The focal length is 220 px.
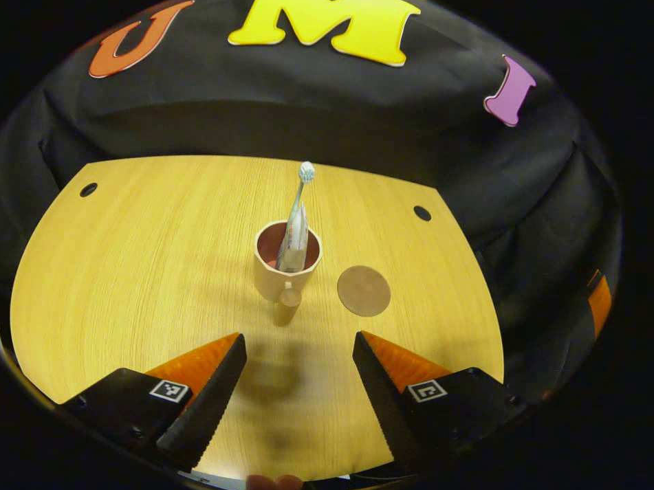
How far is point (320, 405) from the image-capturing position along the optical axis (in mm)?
212

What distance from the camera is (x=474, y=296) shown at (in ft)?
1.35

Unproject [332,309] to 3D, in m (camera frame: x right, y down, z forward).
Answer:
(0.009, 0.107, 0.305)

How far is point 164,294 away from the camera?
237 mm

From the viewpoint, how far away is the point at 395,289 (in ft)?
1.17

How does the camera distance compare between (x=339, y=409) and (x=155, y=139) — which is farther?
(x=155, y=139)

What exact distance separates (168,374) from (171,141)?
22.22 inches

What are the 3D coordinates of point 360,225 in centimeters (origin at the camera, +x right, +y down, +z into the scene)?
(6.6, -4.4, 42.4)

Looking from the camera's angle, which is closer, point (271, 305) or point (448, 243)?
point (271, 305)

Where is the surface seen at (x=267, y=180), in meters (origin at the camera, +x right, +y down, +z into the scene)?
(-0.124, -0.158, 0.434)

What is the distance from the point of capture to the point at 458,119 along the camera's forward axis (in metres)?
0.41

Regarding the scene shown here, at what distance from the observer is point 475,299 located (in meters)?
0.41

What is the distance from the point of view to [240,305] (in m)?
0.27

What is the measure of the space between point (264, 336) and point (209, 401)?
199mm

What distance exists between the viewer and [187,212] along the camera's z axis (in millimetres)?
327

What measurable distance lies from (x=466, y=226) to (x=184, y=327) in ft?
2.92

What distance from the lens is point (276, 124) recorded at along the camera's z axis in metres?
0.41

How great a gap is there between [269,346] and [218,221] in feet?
0.79

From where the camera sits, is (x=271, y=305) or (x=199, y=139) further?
(x=199, y=139)

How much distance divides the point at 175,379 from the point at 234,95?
0.52m

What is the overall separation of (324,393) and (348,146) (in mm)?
568
